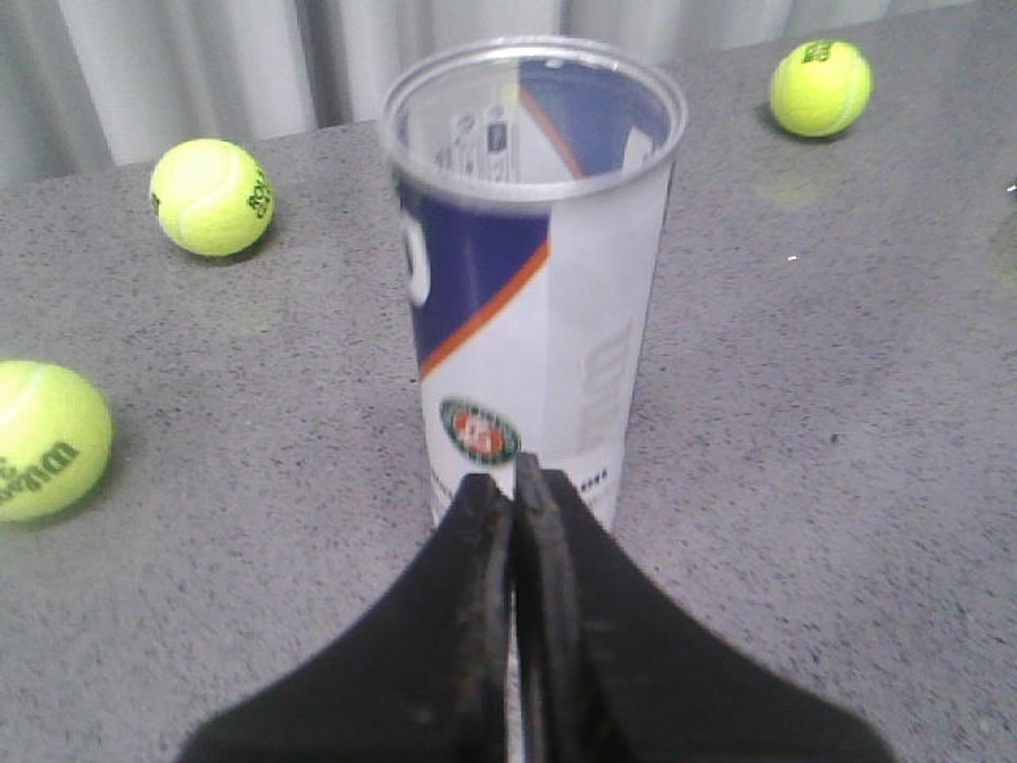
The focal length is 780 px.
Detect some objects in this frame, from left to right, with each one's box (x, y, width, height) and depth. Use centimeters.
1. yellow tennis ball: [0, 361, 113, 160]; 32.2 cm
2. yellow tennis ball: [149, 138, 124, 118]; 44.1 cm
3. white and blue cup: [380, 37, 306, 491]; 24.7 cm
4. yellow tennis ball: [771, 40, 101, 97]; 54.9 cm

